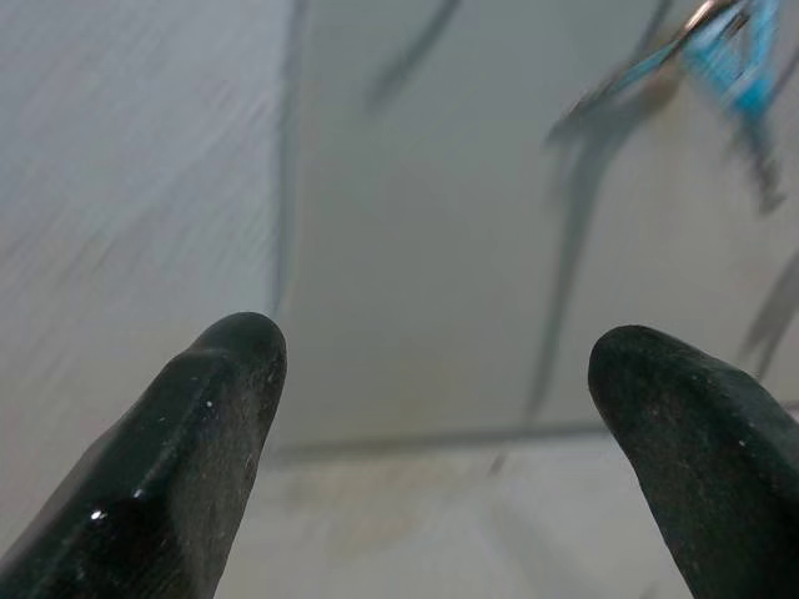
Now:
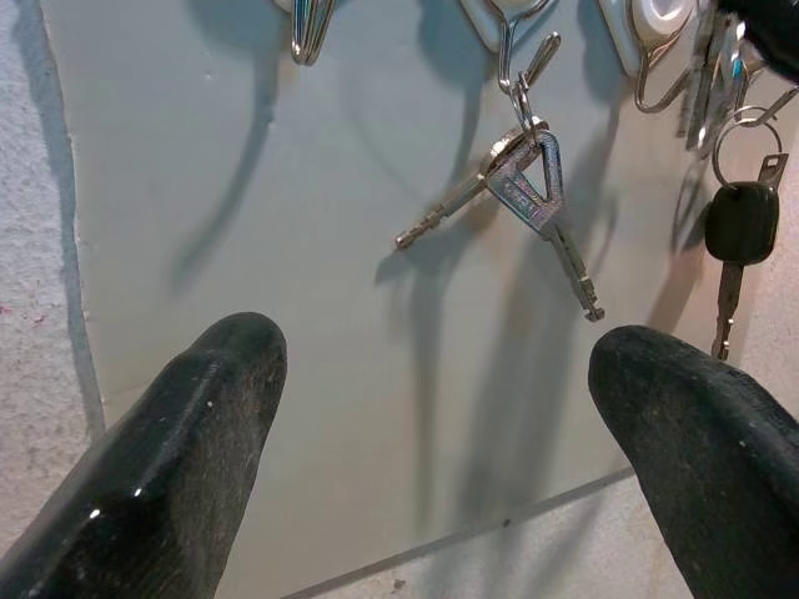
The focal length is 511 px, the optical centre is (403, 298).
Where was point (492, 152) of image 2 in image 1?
[693, 19]
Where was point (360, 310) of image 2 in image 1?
[524, 172]
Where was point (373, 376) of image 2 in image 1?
[522, 246]
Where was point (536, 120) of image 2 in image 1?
out of view
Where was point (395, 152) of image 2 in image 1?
[590, 8]
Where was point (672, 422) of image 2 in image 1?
on the gripper
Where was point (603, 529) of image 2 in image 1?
hidden
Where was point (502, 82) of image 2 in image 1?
out of view
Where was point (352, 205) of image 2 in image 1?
[539, 59]
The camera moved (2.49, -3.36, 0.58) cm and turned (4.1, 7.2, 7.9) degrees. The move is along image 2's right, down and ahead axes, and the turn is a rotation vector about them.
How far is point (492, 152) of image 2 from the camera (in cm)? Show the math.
Match in image 1: (693, 19)
Lens distortion: small
Without the rotation = (693, 19) rotated by (-4.1, -7.2, -7.9) degrees = (571, 49)
Disparity in y = 49 − 152 = -103 px
Pixels from centre = 49 − 298 = -249 px
Depth = (focal length × move down − pixels from centre × move ahead) ÷ disparity = (511 × (-3.36) − (-249) × 0.58) ÷ (-103) = (-1716.96 − (-144.42)) ÷ (-103) = -1572.54 ÷ (-103) = 15.3 cm
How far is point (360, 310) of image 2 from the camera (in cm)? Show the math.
Match in image 1: (524, 172)
Lens distortion: small
Without the rotation = (524, 172) rotated by (-4.1, -7.2, -7.9) degrees = (441, 202)
Disparity in y = 202 − 310 = -108 px
Pixels from centre = 202 − 298 = -96 px
Depth = (focal length × move down − pixels from centre × move ahead) ÷ disparity = (511 × (-3.36) − (-96) × 0.58) ÷ (-108) = (-1716.96 − (-55.68)) ÷ (-108) = -1661.28 ÷ (-108) = 15.4 cm
